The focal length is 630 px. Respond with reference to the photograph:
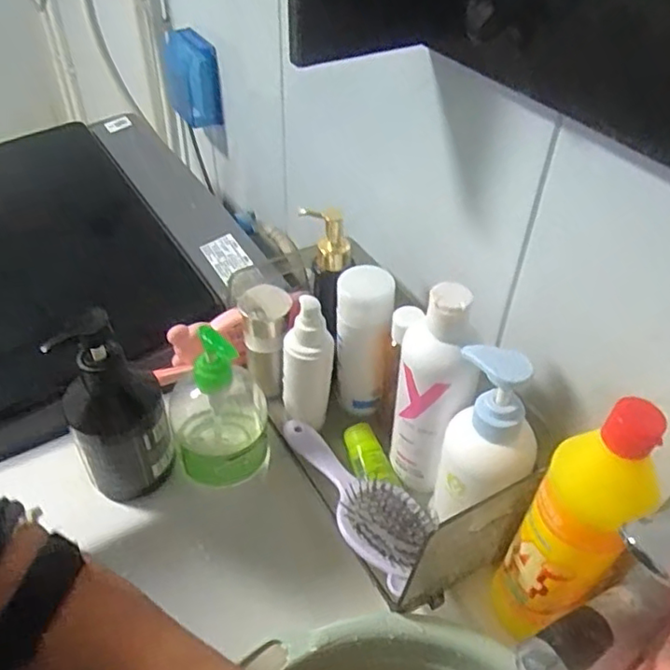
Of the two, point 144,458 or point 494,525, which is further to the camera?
point 144,458

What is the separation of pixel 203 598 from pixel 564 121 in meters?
0.481

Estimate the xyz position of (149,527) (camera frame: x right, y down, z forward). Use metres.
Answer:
(-0.165, 0.172, 0.563)

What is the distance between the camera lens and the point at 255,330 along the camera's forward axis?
1.825 ft

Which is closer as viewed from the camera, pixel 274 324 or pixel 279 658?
pixel 279 658

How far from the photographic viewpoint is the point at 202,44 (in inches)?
34.50

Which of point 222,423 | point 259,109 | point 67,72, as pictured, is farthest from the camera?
point 67,72

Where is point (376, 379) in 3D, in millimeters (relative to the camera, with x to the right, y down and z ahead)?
(38, 41, 578)

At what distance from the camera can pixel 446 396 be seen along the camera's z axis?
466mm

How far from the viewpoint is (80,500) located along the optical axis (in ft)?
1.826

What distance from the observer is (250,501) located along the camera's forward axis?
581 millimetres

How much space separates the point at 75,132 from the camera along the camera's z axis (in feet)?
3.076

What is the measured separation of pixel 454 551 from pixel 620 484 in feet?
0.441

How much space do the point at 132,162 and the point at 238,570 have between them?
0.771 m

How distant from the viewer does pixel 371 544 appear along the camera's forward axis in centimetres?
48.5

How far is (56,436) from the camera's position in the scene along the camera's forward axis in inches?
23.03

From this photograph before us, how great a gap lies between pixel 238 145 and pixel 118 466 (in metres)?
0.546

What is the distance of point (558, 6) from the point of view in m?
0.395

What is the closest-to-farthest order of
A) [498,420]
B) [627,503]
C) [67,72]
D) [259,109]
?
[627,503] → [498,420] → [259,109] → [67,72]

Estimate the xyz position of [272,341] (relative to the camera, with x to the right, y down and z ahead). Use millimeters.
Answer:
(-56, 6, 565)

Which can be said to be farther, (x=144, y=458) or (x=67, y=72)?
(x=67, y=72)

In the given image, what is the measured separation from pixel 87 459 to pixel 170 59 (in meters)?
0.657

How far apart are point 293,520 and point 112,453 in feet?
0.573
